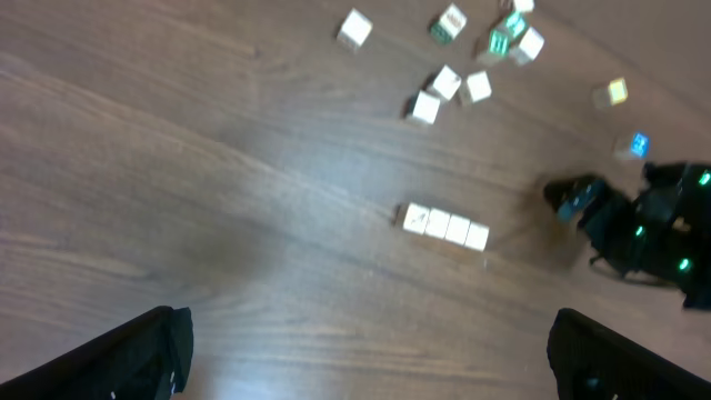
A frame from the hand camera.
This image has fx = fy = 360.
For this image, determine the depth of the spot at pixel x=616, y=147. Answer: about 58.4 centimetres
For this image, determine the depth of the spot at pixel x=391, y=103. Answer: about 47.7 centimetres
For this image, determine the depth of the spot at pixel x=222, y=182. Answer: about 42.0 centimetres
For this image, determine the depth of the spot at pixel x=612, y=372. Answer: about 7.1 centimetres
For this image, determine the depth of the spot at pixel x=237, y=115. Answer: about 42.4 centimetres
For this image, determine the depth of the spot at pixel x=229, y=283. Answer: about 42.3 centimetres
